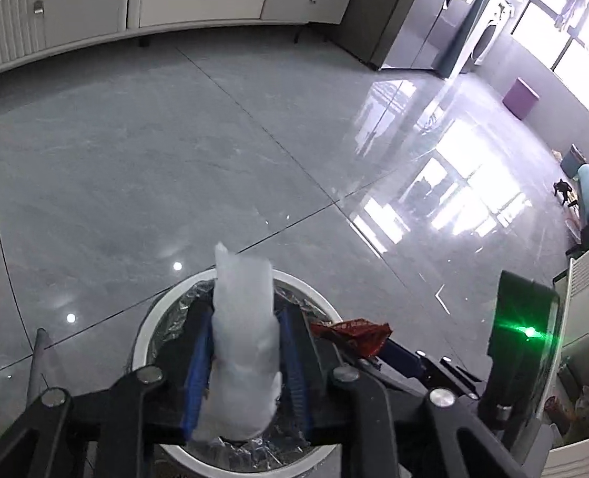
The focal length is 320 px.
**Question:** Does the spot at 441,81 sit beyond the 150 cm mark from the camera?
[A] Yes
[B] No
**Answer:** [A]

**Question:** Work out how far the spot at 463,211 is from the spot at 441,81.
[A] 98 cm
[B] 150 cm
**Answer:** [B]

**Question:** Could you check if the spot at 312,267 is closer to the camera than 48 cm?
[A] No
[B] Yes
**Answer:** [A]

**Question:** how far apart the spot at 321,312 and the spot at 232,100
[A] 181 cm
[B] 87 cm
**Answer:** [B]

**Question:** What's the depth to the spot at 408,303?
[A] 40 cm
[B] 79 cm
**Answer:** [B]

